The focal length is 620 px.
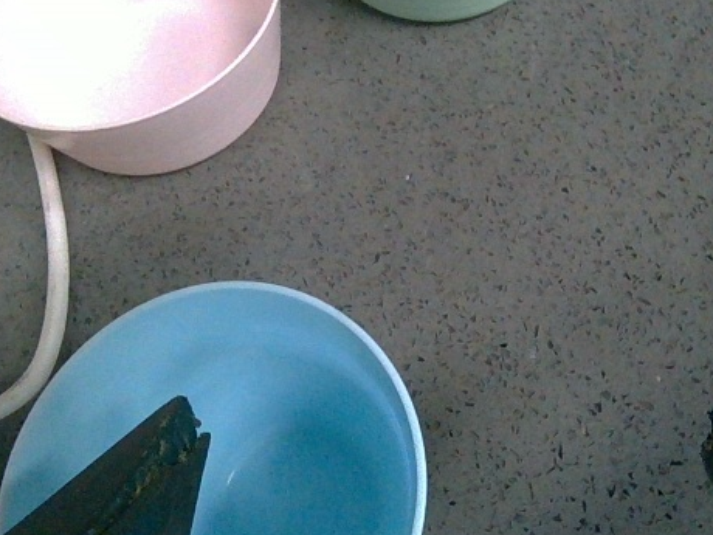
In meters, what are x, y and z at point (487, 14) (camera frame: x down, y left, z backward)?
(-0.107, -0.055, -0.259)

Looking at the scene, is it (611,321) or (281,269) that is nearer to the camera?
(611,321)

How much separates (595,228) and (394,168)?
0.251 feet

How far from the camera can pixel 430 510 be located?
0.599 ft

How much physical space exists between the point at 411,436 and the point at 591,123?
159 millimetres

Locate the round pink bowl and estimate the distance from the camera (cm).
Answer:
(126, 25), 27.5 cm

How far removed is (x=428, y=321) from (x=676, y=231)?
9.1 centimetres

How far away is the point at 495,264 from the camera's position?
0.213m

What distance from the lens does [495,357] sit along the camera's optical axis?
0.199 m

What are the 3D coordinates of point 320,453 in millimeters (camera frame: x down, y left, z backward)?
(57, 11, -190)

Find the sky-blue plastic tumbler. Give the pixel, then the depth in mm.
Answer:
[296, 501], 187 mm

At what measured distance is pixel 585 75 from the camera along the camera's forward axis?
0.786ft

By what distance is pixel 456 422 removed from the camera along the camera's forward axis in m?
0.192

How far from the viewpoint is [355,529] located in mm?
179

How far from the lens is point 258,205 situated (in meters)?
0.235

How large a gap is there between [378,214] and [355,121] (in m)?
0.044

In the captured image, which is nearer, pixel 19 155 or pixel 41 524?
pixel 41 524

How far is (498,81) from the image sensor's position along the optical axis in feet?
0.801

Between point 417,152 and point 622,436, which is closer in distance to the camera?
point 622,436
